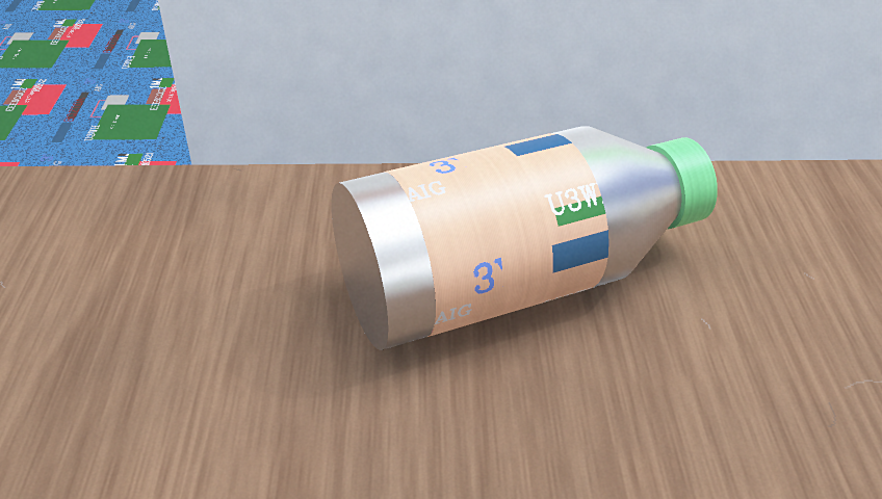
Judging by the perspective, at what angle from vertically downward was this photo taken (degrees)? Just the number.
50
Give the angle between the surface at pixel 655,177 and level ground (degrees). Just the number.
47
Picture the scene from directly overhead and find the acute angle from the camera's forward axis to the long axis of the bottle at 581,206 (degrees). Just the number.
67
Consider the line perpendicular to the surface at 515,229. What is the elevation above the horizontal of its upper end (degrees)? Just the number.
39
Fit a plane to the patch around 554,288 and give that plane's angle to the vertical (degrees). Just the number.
16
